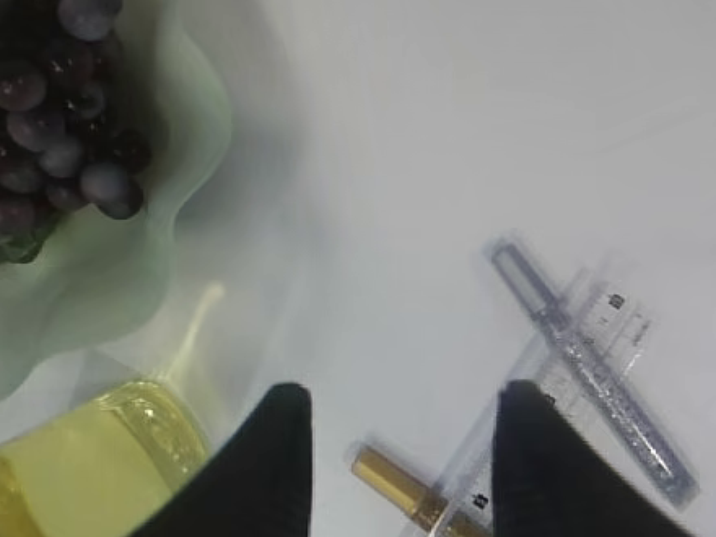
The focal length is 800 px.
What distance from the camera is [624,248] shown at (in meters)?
0.337

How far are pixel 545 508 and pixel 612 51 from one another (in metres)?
0.287

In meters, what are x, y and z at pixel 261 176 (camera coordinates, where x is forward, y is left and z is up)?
(0.353, 0.043, 0.041)

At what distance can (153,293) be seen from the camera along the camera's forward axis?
1.011 feet

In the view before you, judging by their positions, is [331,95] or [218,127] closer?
[218,127]

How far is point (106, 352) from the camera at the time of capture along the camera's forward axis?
362mm

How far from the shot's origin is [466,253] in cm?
34.4

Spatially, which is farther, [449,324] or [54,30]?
[449,324]

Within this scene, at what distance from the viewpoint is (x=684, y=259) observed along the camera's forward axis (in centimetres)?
33.5

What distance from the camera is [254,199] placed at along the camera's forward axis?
0.354 meters

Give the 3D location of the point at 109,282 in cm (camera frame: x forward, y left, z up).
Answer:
(33.0, 10.0, -0.5)

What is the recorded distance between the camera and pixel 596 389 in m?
0.331

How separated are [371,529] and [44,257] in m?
0.185

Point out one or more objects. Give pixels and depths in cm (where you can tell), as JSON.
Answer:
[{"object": "gold glue", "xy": [428, 503], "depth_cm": 34.2}, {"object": "clear ruler", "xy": [475, 485]}]

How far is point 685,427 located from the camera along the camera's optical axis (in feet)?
1.109

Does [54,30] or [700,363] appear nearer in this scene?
[54,30]

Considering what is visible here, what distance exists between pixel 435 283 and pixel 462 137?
2.54 inches

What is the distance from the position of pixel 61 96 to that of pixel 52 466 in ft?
0.419
